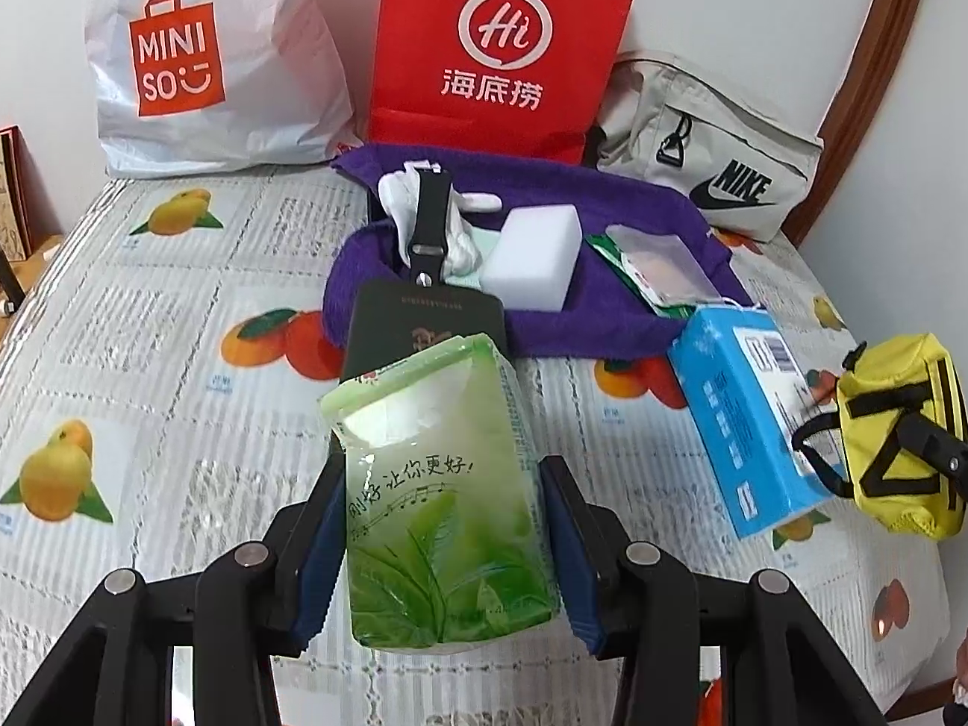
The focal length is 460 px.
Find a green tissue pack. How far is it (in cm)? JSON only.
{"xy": [446, 543], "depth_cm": 9.5}
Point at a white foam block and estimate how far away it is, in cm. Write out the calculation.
Position in the image: (529, 264)
Opposite edges: (497, 244), (574, 267)
Apparent size = sqrt((574 - 497)**2 + (267 - 244)**2) = 80 px
True size ~ 5.3 cm
Depth = focal length * true size / apparent size = 460 * 5.3 / 80 = 30.5 cm
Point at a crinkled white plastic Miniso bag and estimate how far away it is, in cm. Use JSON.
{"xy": [214, 62], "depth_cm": 26.4}
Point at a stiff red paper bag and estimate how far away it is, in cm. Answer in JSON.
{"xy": [504, 11], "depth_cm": 32.1}
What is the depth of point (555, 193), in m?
0.429
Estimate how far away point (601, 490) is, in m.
0.249
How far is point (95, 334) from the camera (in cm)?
24.4
